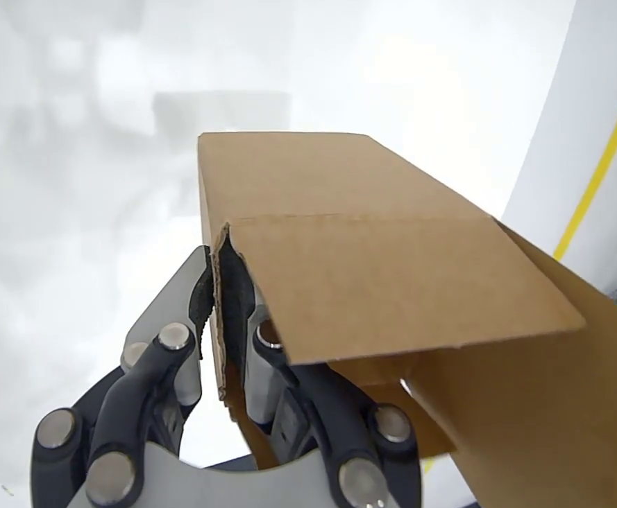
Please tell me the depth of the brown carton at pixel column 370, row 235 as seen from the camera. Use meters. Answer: 0.104 m.
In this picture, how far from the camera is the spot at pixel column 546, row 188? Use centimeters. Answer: 150.6 cm.
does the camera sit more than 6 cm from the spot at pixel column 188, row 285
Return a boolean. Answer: True
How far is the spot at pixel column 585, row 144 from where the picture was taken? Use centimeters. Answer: 145.9 cm.
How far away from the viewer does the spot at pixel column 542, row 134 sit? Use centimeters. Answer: 132.5 cm.
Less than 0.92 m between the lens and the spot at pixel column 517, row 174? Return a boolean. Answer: True
